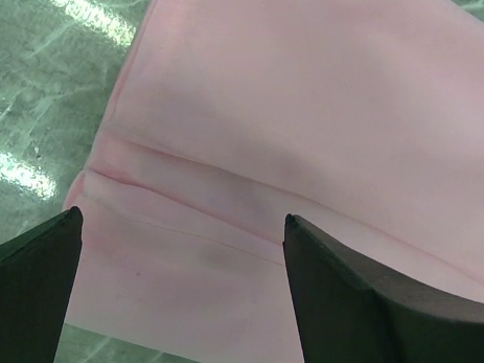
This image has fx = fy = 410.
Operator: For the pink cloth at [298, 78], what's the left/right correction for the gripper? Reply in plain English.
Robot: Best guess: 2.3 inches right.
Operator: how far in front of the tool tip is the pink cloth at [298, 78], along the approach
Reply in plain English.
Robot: 3.8 inches ahead.
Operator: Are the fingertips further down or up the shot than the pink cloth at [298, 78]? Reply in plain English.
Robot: The fingertips are further down in the shot.
